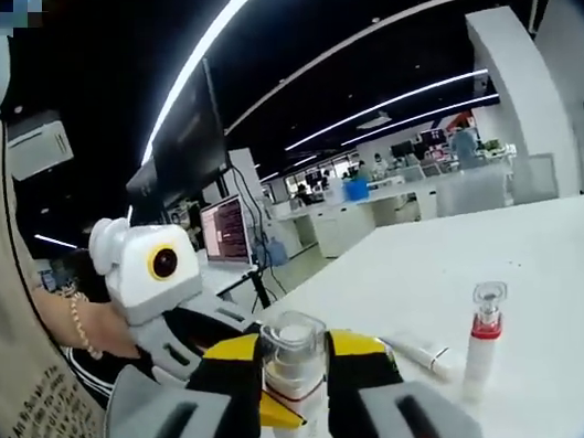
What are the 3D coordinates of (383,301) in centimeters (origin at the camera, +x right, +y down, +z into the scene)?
(22.7, 20.3, 51.7)

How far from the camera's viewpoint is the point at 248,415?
0.161 feet

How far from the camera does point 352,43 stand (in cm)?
227.3

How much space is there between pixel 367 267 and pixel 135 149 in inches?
154.42

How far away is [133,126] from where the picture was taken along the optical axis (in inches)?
99.99

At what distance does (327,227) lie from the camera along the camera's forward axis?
10.487 feet

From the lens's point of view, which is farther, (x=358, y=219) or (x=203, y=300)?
(x=358, y=219)

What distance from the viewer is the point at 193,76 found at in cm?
56.6

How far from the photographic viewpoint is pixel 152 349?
12.0 cm

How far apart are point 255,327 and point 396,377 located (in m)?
0.125

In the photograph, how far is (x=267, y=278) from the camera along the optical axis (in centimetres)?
344.6

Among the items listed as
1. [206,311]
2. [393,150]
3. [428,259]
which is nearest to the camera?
[206,311]

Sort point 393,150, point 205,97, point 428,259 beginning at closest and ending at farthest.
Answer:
point 205,97, point 428,259, point 393,150

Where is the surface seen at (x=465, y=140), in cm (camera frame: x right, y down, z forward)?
(288.3, -136.1, 292.9)

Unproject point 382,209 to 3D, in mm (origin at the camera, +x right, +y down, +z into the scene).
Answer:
(1318, -155, 3212)

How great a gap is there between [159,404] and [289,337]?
70 mm

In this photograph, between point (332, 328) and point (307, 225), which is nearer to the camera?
point (332, 328)

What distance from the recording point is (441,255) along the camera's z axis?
0.621 metres

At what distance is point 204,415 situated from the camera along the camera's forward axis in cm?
4.2

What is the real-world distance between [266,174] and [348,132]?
230.6cm

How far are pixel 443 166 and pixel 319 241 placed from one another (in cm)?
246.2

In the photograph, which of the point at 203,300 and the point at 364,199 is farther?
the point at 364,199

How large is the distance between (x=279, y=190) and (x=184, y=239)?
539.7 cm
